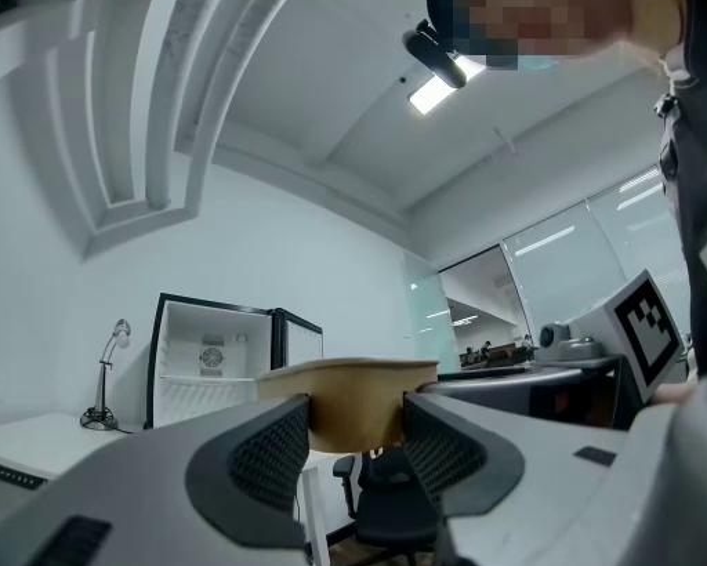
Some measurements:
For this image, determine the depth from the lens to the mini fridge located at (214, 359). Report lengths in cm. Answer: 73.2 centimeters
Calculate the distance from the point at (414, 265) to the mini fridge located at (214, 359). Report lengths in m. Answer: 2.283 meters
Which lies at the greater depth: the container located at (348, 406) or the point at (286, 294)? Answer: The point at (286, 294)
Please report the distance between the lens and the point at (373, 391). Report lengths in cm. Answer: 9.1 centimeters
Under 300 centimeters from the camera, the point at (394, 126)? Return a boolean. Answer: True
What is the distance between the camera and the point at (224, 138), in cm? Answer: 144.6 centimeters
